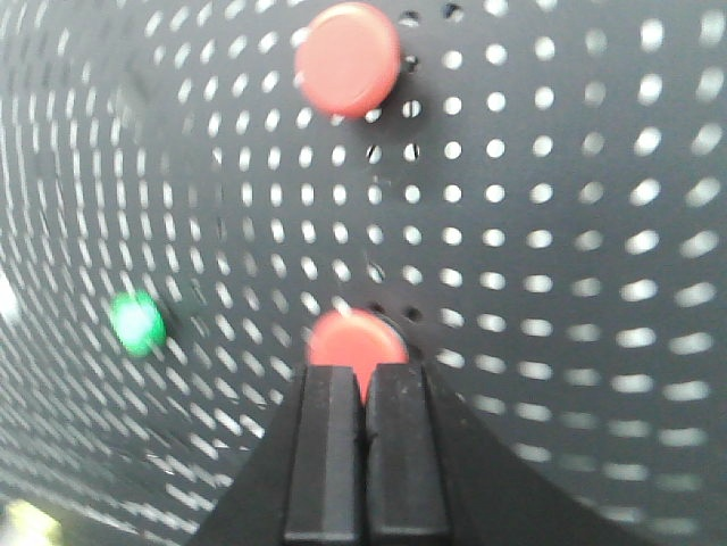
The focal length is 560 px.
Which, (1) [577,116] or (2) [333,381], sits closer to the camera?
(2) [333,381]

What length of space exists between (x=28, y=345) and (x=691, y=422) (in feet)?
1.142

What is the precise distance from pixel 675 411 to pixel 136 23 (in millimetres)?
266

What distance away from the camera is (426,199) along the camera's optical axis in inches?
8.28

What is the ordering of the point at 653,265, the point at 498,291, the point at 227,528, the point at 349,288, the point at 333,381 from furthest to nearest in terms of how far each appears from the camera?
the point at 349,288
the point at 498,291
the point at 653,265
the point at 333,381
the point at 227,528

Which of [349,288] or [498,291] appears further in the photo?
[349,288]

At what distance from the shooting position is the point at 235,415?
273mm

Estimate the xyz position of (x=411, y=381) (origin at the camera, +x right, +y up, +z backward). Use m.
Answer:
(0.008, -0.022, -0.097)

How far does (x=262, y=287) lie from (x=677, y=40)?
17.9 cm

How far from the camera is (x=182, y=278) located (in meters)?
0.272

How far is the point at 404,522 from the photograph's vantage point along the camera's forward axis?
0.067m

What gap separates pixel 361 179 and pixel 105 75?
14.5cm

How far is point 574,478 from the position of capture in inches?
8.11

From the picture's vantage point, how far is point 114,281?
0.294m

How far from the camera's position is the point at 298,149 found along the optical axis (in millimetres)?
230

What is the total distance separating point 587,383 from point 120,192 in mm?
229

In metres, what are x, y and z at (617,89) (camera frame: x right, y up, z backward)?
(0.079, 0.052, -0.178)

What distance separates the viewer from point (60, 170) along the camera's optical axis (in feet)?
0.971

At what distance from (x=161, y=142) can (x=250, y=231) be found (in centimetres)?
6.3

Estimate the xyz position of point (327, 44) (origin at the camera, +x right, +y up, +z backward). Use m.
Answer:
(-0.012, 0.071, -0.192)

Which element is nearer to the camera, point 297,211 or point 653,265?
point 653,265

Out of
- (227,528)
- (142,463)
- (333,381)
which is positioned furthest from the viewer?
(142,463)

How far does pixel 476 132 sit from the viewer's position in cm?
19.8
